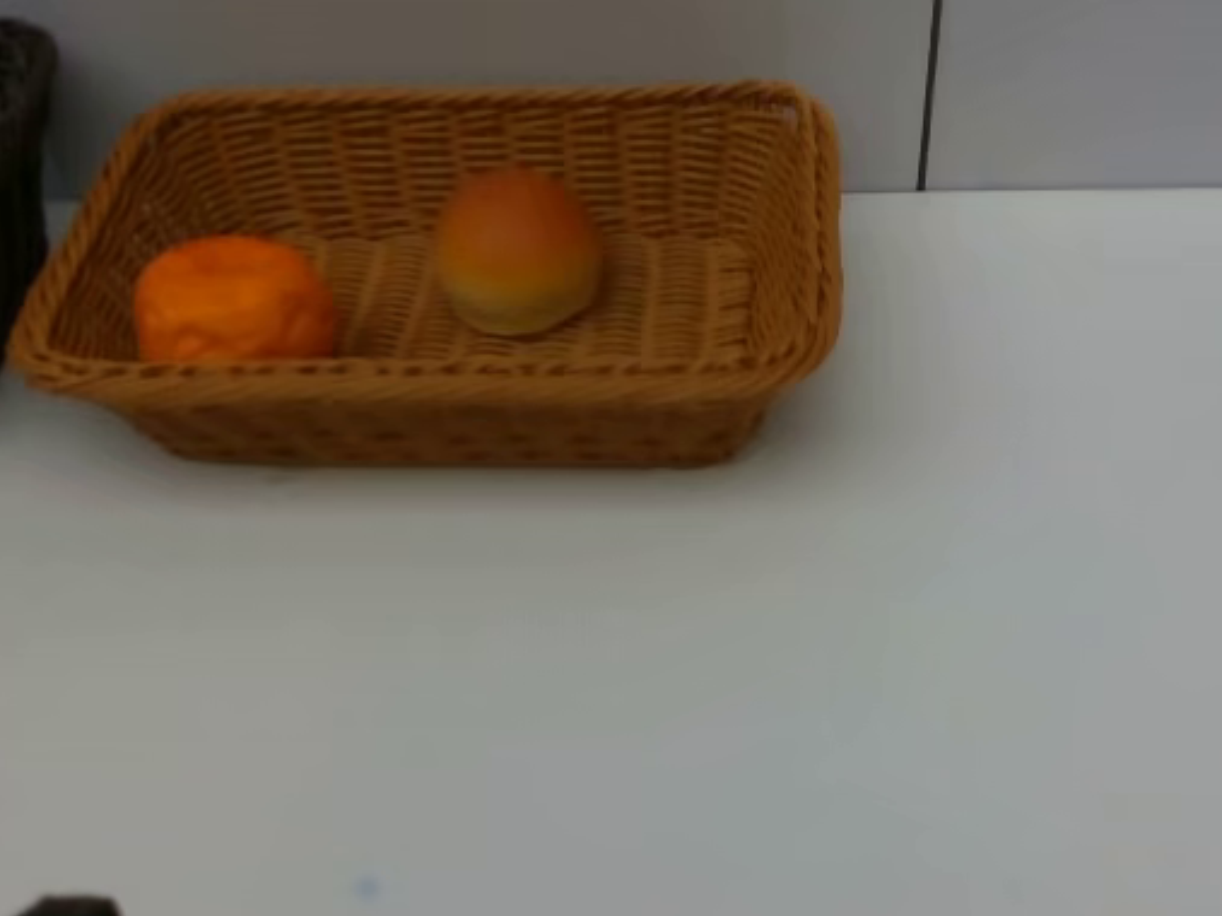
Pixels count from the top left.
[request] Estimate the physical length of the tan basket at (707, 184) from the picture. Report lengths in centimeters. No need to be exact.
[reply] Looks like 29 cm.
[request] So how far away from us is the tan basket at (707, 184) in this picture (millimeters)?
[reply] Maybe 619 mm.
